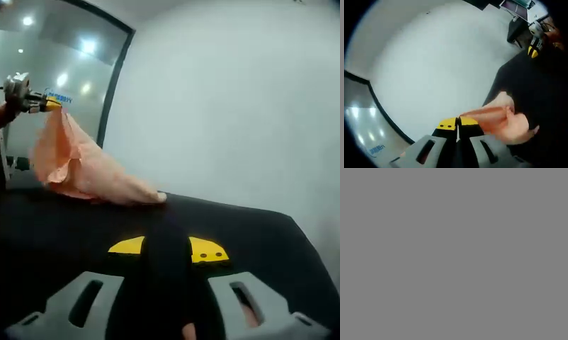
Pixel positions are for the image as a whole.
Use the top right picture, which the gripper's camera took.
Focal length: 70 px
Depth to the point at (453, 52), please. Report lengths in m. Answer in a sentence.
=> The point at (453, 52) has a depth from the camera of 0.769 m.
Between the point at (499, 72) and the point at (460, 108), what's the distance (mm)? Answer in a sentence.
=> In the real scene, the point at (499, 72) and the point at (460, 108) are separated by 559 mm, point to point.
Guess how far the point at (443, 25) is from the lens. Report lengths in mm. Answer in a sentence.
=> Along the camera's viewing axis, the point at (443, 25) is 855 mm out.
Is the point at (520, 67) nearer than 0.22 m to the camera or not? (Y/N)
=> N.
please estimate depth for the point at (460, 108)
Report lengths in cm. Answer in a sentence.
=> The camera sees the point at (460, 108) at a depth of 66.3 cm.
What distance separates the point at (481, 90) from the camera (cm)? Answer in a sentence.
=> From the lens, the point at (481, 90) is about 71.9 cm away.
